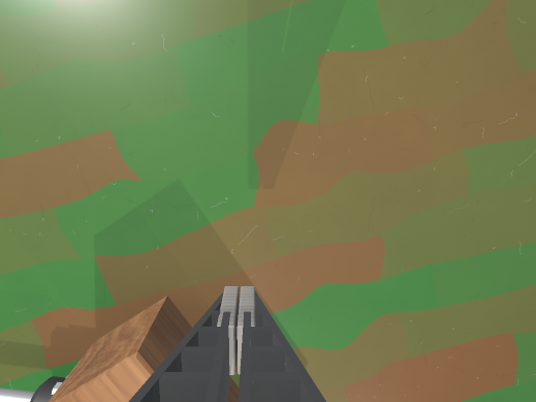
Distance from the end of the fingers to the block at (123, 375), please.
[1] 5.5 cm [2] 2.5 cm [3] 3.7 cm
1
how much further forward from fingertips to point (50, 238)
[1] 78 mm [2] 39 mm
2
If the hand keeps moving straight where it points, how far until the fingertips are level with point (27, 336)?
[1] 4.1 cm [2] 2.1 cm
1
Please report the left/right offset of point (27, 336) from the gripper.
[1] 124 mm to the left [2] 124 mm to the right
1
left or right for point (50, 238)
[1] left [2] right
1
